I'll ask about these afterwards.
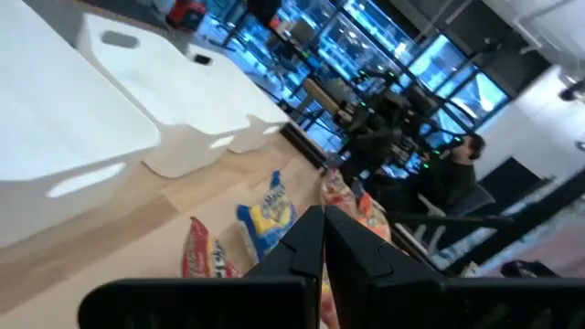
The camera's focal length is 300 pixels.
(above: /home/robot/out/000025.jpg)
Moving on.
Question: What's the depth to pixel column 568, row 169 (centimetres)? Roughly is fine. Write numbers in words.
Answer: Three hundred thirty-nine centimetres

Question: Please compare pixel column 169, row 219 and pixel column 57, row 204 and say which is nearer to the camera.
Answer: Pixel column 57, row 204

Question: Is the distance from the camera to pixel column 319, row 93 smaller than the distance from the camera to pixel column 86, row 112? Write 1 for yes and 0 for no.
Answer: 0

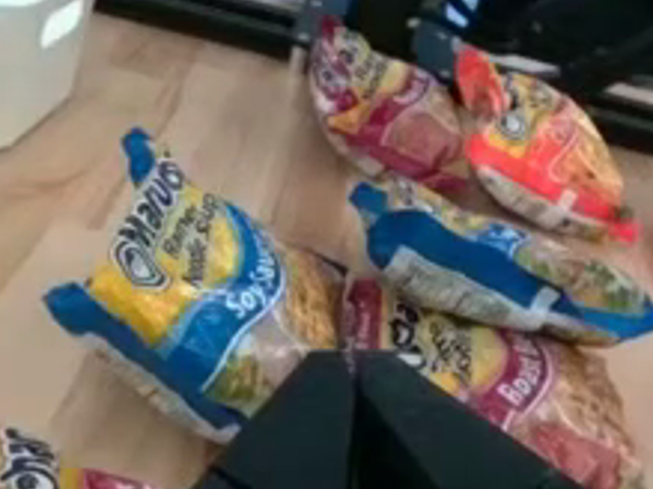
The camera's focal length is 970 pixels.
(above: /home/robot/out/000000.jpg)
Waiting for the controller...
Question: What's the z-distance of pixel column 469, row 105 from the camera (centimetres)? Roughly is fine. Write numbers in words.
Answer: Sixty-three centimetres

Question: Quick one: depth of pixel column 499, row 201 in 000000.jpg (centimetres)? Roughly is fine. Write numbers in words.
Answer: Fifty-eight centimetres

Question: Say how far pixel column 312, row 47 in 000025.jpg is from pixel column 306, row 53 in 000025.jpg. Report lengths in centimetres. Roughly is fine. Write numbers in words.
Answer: Ten centimetres

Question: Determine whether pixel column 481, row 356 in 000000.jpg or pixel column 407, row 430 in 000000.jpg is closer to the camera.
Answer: Pixel column 407, row 430 in 000000.jpg

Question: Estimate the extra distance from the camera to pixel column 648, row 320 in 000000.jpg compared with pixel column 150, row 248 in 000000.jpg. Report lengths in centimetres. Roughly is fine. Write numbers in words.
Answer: Seven centimetres

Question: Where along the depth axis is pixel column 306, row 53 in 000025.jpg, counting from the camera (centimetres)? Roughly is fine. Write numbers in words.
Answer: Three hundred seventy centimetres

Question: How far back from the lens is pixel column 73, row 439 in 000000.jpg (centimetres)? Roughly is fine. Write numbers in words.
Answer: Thirty-three centimetres

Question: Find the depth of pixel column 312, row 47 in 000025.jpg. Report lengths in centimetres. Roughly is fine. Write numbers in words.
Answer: Three hundred sixty-eight centimetres

